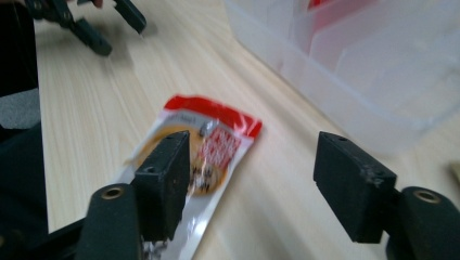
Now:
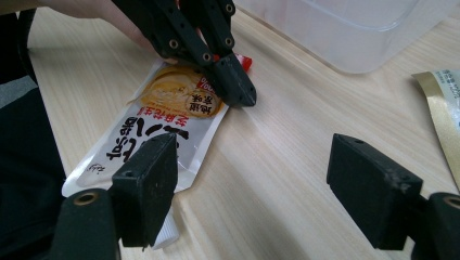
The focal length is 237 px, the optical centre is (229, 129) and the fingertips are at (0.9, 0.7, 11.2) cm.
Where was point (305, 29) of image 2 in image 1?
[323, 96]
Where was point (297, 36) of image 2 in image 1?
[315, 99]
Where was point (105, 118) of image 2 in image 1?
[101, 176]
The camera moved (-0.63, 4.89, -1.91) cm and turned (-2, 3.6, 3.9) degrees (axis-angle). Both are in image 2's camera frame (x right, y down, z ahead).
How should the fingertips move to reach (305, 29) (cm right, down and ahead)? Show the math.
Match in image 1: (323, 96)
Lens distortion: small
Without the rotation = (323, 96) rotated by (2, -3.6, -3.9) degrees = (304, 83)
Disparity in y = 83 - 29 = 54 px
Pixels from centre = 83 - 129 = -46 px
Depth = (focal length · move down - pixels from centre · move ahead) / disparity = (237 · 4.89 - (-46) · (-1.91)) / 54 = (1158.93 - 87.86) / 54 = 1071.07 / 54 = 19.8 cm
Right of the camera ≈ 6.4 cm
Down from the camera ≈ -8.5 cm
From the fingertips = (right, down, depth) - fingertips = (6.4, -8.5, 19.8) - (0.9, 0.7, 11.2) = (5.5, -9.2, 8.6) cm
If I closed now, would that point be between the fingertips? no
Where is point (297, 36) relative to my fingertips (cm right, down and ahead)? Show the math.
Match in image 1: (315, 99)
Lens distortion: small
Without the rotation = (315, 99) rotated by (2, -3.6, -3.9) degrees = (296, 86)
Disparity in y = 86 - 36 = 50 px
Pixels from centre = 86 - 129 = -43 px
Depth = (focal length · move down - pixels from centre · move ahead) / disparity = (237 · 4.89 - (-43) · (-1.91)) / 50 = (1158.93 - 82.13) / 50 = 1076.8 / 50 = 21.5 cm
Right of the camera ≈ 6.3 cm
Down from the camera ≈ -8.6 cm
From the fingertips = (right, down, depth) - fingertips = (6.3, -8.6, 21.5) - (0.9, 0.7, 11.2) = (5.4, -9.3, 10.3) cm
If I closed now, would that point be between the fingertips? no
